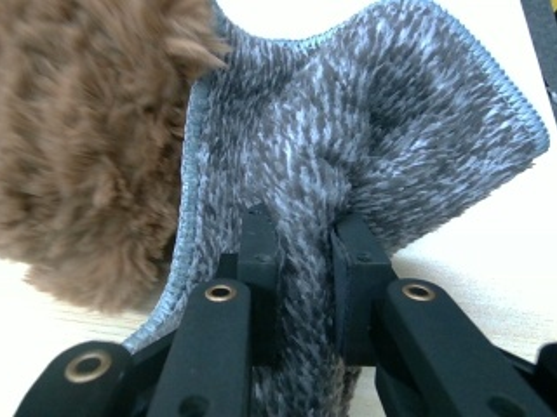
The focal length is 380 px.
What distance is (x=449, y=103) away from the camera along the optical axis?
0.096 metres

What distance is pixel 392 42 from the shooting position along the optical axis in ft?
0.308

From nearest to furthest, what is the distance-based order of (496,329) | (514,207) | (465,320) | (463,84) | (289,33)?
1. (465,320)
2. (463,84)
3. (496,329)
4. (514,207)
5. (289,33)

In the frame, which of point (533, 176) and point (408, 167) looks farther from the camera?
point (533, 176)

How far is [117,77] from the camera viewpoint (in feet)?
0.351

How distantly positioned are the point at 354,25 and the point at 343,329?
0.073 m

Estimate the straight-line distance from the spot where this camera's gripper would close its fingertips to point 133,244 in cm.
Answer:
5.8

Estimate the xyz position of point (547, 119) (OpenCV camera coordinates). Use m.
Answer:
(0.130, -0.043, 0.186)

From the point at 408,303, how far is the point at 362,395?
0.066m

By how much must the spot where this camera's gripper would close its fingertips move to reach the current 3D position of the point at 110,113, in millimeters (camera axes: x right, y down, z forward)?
(-58, -37, 5)

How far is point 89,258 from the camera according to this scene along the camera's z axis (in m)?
0.129

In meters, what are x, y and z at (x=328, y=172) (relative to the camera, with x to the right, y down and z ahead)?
(0.012, -0.009, 0.091)

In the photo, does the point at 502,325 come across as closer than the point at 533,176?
Yes

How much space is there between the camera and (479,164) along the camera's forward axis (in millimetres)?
94

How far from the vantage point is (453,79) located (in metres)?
0.095

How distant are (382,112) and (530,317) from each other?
0.102 m

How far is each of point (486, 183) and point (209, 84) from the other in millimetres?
78

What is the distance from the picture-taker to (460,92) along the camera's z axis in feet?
0.311

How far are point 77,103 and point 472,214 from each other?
156 mm

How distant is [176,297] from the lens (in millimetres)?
96

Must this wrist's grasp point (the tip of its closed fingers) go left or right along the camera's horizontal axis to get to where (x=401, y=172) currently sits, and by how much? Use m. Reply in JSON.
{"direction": "right", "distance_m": 0.027}

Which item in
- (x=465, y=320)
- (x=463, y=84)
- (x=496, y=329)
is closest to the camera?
(x=465, y=320)

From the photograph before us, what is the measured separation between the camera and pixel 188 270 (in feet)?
0.324

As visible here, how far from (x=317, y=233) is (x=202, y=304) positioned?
3.3 cm

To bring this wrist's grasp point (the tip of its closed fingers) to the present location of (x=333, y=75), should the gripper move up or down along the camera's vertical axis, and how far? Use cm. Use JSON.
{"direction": "up", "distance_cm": 4.0}

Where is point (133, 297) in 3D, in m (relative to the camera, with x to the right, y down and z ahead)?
(-0.057, 0.035, 0.146)

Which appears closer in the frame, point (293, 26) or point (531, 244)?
point (531, 244)
